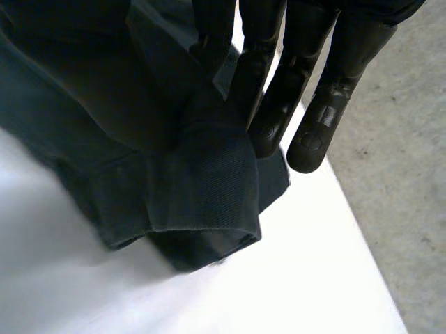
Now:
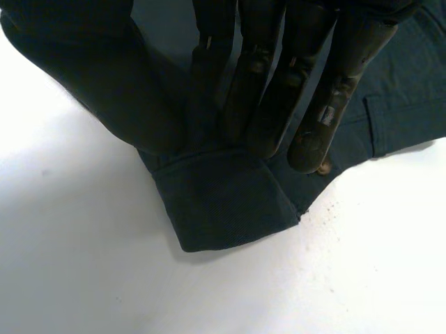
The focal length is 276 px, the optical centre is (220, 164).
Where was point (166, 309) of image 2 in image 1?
out of view
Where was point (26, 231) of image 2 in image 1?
out of view
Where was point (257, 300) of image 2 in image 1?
out of view
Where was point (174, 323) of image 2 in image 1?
out of view
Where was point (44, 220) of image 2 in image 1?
out of view
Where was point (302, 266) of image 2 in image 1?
out of view
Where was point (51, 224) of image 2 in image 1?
out of view
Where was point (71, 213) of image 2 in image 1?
out of view
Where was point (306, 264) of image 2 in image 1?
out of view
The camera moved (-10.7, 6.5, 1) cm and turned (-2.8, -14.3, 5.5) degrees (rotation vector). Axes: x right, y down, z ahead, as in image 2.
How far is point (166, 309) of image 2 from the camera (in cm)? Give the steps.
Same point in image 1: out of view, so can't triangulate
Depth ≈ 14.6 cm
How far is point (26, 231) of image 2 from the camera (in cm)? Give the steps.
Same point in image 1: out of view, so can't triangulate
Depth ≈ 13.6 cm
